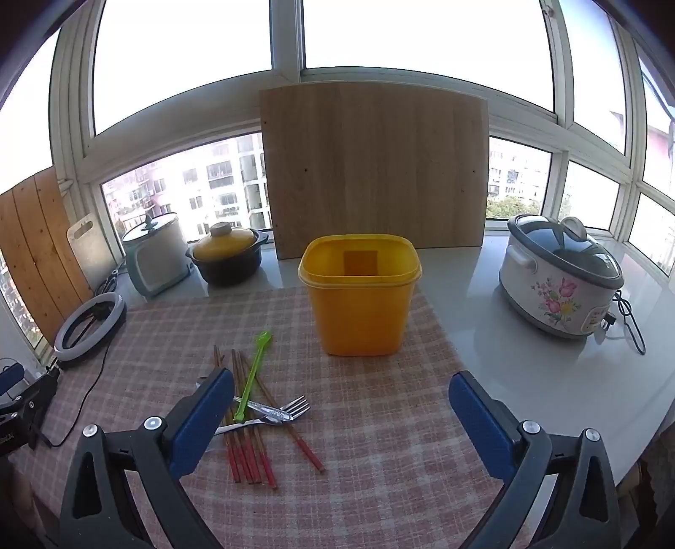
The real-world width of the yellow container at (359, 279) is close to 0.118 m.
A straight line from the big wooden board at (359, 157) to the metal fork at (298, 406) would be 0.495 m long.
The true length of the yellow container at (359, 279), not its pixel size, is 0.171 m.
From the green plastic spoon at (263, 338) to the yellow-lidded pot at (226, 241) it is 0.239 m.
